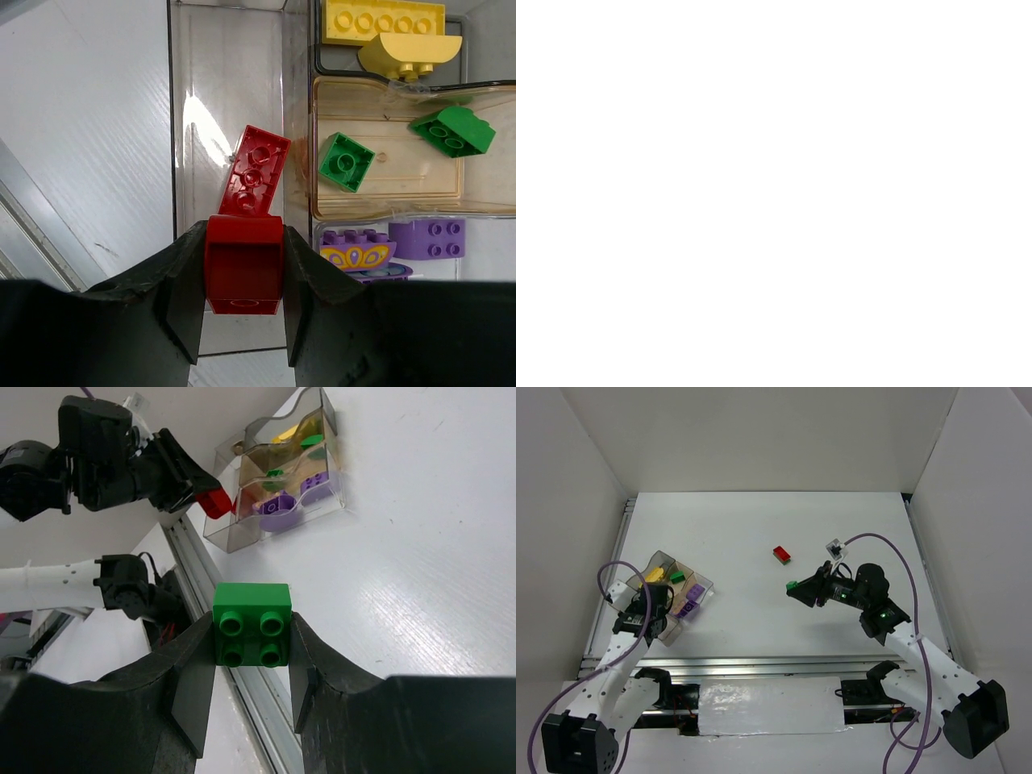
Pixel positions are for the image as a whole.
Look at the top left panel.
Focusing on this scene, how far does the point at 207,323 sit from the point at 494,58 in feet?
0.951

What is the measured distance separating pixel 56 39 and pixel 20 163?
8.6 centimetres

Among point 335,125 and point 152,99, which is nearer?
point 152,99

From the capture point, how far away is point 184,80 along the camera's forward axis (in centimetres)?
22.2

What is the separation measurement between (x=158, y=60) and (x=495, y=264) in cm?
32.1

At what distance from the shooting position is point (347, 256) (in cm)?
20.9

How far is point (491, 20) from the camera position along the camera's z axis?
23.5cm

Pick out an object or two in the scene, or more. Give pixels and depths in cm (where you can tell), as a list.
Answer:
- flat yellow studded brick (383,20): 23.0 cm
- flat red three-stud brick (257,171): 20.9 cm
- small dark-red plastic block (242,277): 12.7 cm
- plain purple four-stud brick (437,238): 23.6 cm
- clear plastic divided tray (227,81)
- rounded yellow brick (409,54): 21.4 cm

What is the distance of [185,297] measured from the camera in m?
0.097

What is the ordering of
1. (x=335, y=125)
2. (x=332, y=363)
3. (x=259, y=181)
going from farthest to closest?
(x=335, y=125)
(x=259, y=181)
(x=332, y=363)

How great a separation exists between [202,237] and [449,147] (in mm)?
223

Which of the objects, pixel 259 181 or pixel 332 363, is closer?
pixel 332 363

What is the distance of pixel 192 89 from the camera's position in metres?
0.223

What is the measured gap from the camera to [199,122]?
0.225 meters

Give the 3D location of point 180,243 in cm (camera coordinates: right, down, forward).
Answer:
(-2.8, 1.7, 11.4)

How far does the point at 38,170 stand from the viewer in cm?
21.0

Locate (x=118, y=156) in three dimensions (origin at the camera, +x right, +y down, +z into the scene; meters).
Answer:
(-0.096, -0.028, 0.218)

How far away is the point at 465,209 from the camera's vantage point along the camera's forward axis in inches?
8.54
